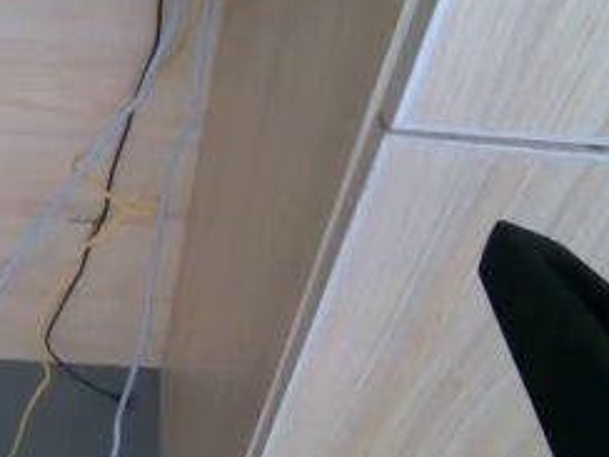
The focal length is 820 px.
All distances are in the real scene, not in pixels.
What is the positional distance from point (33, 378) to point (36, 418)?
0.065m

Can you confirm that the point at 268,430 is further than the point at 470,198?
Yes

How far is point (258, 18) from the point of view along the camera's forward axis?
27.32 inches

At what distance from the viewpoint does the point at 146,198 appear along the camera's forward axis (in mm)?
1035

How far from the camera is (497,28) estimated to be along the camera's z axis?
1.165ft

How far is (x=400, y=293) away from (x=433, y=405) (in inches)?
4.29

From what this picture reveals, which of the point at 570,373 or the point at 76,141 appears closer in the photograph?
the point at 570,373

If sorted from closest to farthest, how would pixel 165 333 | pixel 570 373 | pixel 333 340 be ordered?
pixel 570 373
pixel 333 340
pixel 165 333

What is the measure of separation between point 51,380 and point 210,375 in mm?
505

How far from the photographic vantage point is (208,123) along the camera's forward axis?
3.035ft

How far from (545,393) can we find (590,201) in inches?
12.53

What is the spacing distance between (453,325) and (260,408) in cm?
14.1

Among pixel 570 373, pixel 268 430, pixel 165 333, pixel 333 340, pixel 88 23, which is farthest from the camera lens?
pixel 165 333

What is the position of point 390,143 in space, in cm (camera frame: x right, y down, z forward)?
(3.5, -3.5, 38.7)

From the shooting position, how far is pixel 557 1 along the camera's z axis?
35.1cm

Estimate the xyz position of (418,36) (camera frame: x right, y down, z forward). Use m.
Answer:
(0.041, -0.074, 0.355)

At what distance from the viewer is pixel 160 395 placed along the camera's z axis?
117.7 centimetres

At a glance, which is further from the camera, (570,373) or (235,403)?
(235,403)

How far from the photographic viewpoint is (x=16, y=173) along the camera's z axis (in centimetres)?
98.9

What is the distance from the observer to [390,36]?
366 millimetres

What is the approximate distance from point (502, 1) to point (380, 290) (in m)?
0.162

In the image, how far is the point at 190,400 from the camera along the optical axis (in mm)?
874

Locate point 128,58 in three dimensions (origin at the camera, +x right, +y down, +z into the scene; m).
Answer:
(-0.189, -0.181, 0.909)
